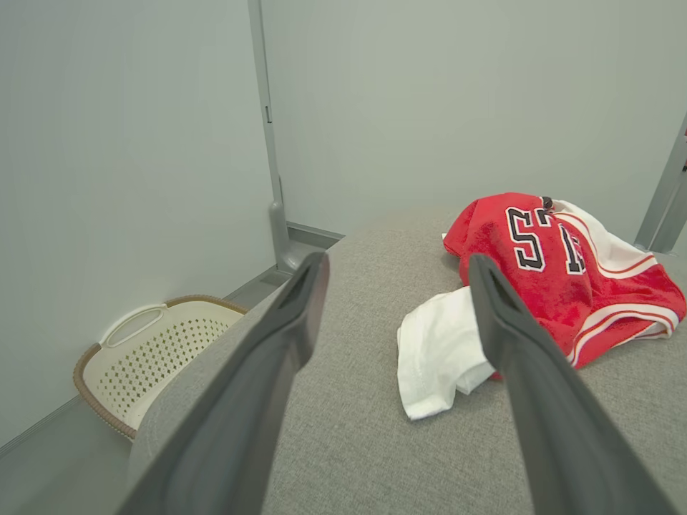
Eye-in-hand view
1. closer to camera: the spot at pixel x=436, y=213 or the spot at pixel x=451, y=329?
the spot at pixel x=451, y=329
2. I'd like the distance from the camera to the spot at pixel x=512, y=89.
~68 centimeters
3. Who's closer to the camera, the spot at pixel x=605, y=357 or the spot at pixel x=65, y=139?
the spot at pixel x=605, y=357
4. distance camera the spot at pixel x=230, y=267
~82 centimeters
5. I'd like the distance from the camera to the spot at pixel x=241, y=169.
~76 centimeters
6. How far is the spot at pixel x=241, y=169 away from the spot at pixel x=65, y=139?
~31 centimeters
